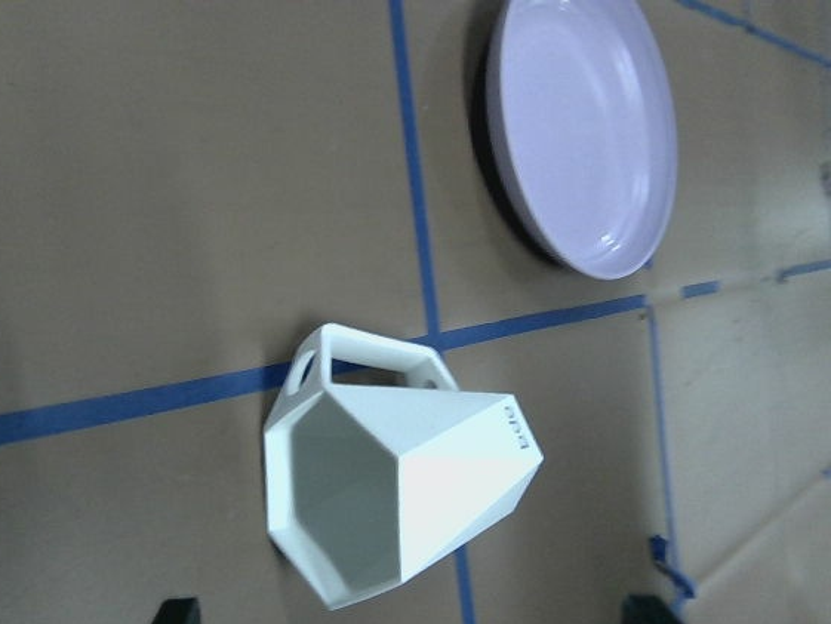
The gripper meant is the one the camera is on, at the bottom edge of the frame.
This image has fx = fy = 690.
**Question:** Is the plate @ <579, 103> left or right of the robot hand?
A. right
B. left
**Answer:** A. right

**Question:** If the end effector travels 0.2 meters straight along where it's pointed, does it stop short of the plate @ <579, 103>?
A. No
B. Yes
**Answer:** B. Yes

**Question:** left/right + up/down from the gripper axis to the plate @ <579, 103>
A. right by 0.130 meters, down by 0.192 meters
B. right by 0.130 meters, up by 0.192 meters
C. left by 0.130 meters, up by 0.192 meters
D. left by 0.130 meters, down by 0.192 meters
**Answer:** B. right by 0.130 meters, up by 0.192 meters

